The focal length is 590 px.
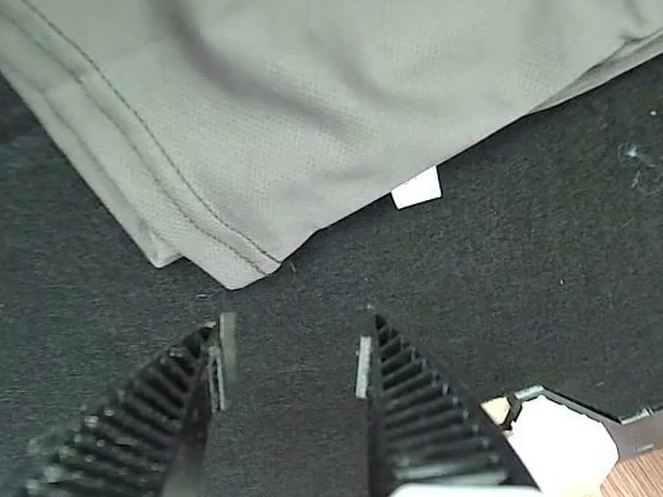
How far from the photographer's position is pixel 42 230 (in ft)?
0.615

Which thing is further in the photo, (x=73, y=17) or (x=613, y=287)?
(x=613, y=287)

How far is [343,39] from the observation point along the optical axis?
0.169m

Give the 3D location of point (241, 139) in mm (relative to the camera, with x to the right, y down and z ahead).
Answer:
(-27, -32, 175)

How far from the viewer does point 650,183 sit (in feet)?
0.696

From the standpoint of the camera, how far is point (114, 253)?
7.72 inches

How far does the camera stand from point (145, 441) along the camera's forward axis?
91 mm

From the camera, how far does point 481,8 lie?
17.3cm

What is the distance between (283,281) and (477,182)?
0.075 meters

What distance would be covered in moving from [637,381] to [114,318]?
0.213m

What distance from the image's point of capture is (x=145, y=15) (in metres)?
0.159

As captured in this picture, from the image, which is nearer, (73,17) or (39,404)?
(73,17)

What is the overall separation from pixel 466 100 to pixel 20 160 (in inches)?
5.38

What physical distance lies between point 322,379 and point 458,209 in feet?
0.287

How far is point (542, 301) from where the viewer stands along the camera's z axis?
23.0cm

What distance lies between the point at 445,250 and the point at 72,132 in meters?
0.129

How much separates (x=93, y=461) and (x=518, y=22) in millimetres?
158

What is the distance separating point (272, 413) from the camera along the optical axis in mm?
241

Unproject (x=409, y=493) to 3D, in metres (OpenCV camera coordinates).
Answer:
(0.010, 0.033, 0.081)

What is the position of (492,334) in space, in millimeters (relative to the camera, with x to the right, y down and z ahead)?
(62, 33, 237)
